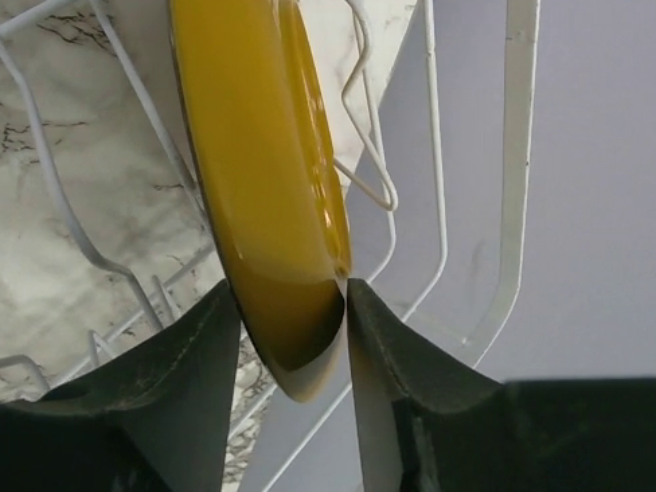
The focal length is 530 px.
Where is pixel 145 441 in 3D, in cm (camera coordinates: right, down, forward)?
(-2.3, 2.5, 6.7)

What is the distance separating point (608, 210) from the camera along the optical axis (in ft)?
0.94

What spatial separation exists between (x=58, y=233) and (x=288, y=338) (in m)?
0.12

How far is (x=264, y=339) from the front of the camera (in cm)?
11.3

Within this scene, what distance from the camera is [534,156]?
1.016ft

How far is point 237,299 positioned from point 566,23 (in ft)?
0.94

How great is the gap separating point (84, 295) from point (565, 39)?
0.948ft

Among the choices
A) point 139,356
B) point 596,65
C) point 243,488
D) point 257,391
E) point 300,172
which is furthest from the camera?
point 243,488

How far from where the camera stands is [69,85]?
0.572 ft

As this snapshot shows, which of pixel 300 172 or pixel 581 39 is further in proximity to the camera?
pixel 581 39

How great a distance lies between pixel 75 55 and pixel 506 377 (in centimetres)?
27.6

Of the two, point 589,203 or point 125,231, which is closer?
point 125,231

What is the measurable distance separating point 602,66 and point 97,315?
0.29m

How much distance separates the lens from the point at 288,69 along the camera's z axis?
0.393 feet

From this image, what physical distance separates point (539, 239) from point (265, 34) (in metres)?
0.24

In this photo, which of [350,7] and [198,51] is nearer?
[198,51]

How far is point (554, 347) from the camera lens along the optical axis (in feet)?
0.98

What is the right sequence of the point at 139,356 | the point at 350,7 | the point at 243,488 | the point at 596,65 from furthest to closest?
the point at 243,488 > the point at 596,65 > the point at 350,7 > the point at 139,356

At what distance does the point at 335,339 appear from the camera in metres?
0.14

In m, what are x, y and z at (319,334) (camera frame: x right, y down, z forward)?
(-0.002, 0.021, 0.129)

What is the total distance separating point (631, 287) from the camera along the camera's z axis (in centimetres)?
27.9

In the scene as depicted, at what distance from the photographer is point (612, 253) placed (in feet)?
0.93

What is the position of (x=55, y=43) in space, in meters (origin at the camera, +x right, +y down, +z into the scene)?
(-0.089, -0.066, 0.166)
